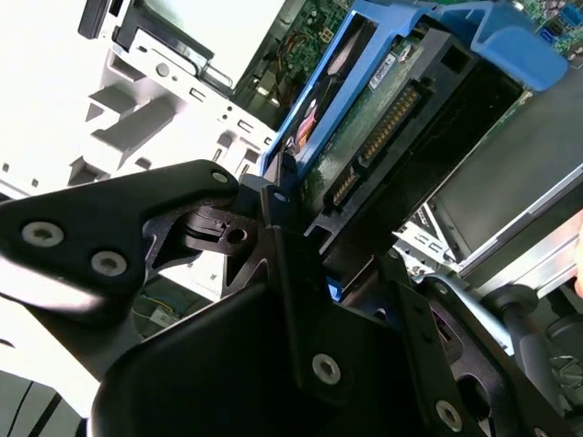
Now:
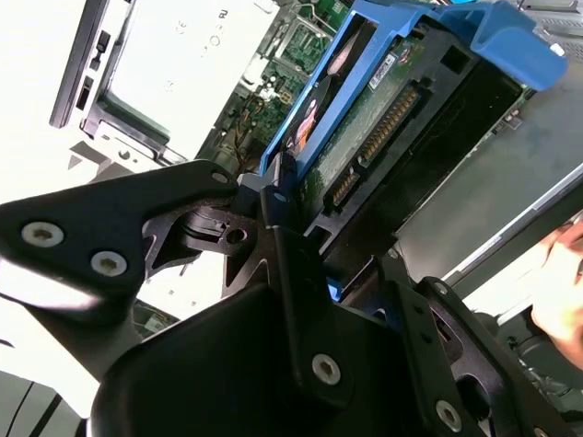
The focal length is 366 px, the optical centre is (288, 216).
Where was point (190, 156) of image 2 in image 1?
[234, 80]
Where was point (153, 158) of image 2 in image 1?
[195, 75]
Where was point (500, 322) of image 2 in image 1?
[540, 295]
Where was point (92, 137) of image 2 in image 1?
[127, 49]
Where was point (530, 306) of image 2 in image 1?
[573, 277]
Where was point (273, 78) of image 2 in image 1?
[314, 13]
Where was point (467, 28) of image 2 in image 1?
on the gripper
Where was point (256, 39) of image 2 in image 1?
out of view
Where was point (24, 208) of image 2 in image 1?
on the gripper
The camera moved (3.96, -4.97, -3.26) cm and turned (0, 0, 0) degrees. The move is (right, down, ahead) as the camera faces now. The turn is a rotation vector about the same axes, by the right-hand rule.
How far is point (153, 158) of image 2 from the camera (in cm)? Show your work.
In image 1: (195, 75)
Lens distortion: small
Without the rotation = (195, 75) rotated by (0, 0, 0) degrees = (195, 75)
Disparity in y = 75 - 158 = -83 px
Pixels from centre = 75 - 216 = -141 px
Depth = (focal length * move down - pixels from centre * move ahead) / disparity = (366 * (-4.97) - (-141) * (-3.26)) / (-83) = (-1819.02 - 459.66) / (-83) = -2278.68 / (-83) = 27.5 cm
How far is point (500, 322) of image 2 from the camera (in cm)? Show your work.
In image 1: (540, 295)
Lens distortion: small
Without the rotation = (540, 295) rotated by (0, 0, 0) degrees = (540, 295)
Disparity in x = 540 - 500 = 40 px
Pixels from centre = 540 - 288 = 252 px
Depth = (focal length * move right - pixels from centre * move ahead) / disparity = (366 * 3.96 - 252 * (-3.26)) / 40 = (1449.36 - (-821.52)) / 40 = 2270.88 / 40 = 56.8 cm
